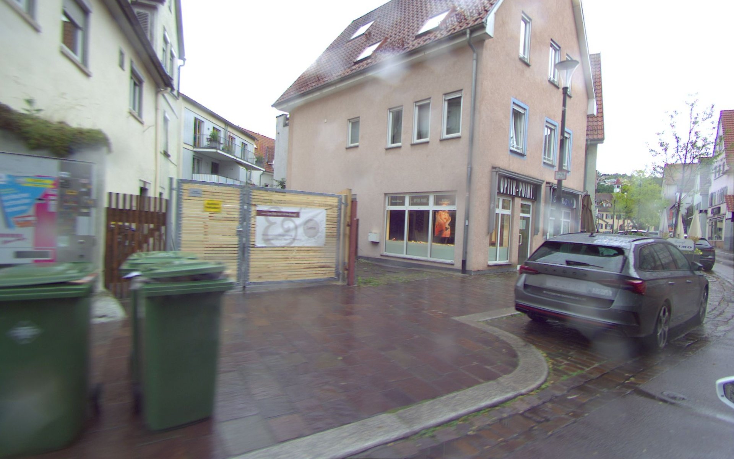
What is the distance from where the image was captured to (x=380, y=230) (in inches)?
512

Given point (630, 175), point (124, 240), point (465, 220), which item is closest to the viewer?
point (124, 240)

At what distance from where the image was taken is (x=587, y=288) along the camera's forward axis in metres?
4.80

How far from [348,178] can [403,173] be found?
2702mm

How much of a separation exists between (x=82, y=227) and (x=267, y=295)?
3.27 meters

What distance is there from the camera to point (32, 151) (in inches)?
177

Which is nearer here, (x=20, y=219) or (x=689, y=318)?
(x=20, y=219)

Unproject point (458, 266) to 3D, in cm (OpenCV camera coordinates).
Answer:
(253, 94, 1067)

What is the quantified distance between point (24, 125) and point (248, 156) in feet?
118

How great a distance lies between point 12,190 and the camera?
423 cm

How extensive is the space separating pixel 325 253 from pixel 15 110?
5282 millimetres

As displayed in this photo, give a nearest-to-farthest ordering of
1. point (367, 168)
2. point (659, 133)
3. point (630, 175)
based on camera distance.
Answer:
point (367, 168), point (659, 133), point (630, 175)

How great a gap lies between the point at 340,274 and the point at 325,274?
372 millimetres

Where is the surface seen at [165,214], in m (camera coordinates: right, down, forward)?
(-3.35, -0.28, 6.16)

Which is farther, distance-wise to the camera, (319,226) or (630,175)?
(630,175)

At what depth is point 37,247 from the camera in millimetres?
4425

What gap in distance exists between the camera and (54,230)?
4.52 meters

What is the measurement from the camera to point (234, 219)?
22.5 ft

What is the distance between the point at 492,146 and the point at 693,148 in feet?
28.4

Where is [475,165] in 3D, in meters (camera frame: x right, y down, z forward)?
(2.91, -1.77, 10.37)

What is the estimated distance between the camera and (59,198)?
454cm

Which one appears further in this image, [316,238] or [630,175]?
[630,175]

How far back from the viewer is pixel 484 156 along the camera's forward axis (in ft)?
35.2
